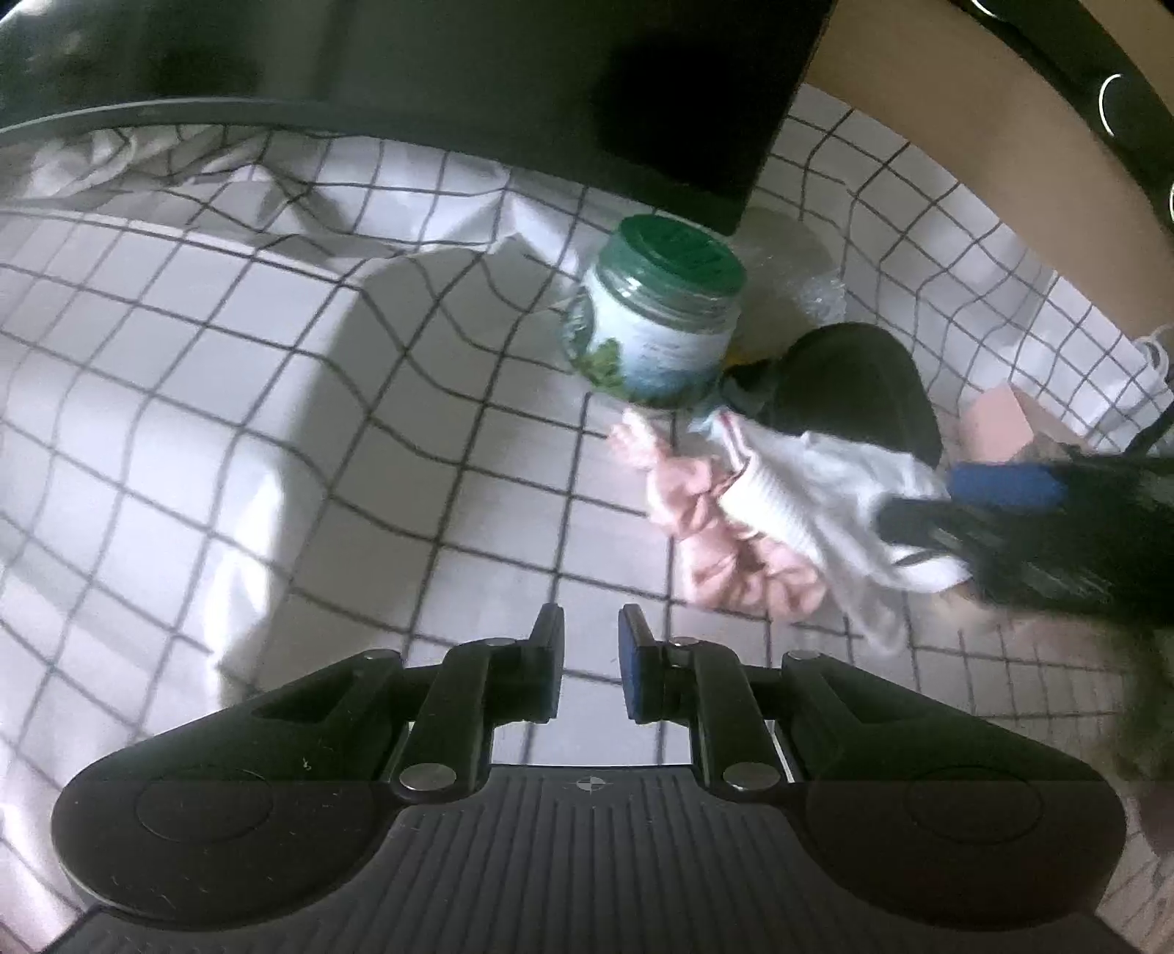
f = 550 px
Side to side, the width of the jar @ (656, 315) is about 0.075 metres.
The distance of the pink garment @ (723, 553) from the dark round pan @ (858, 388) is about 0.140 metres.
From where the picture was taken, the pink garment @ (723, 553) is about 0.225 metres away.
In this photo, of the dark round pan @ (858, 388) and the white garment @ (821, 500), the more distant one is the dark round pan.
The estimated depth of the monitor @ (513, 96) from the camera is 0.210 metres.
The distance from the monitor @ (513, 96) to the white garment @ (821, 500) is 0.235 metres.
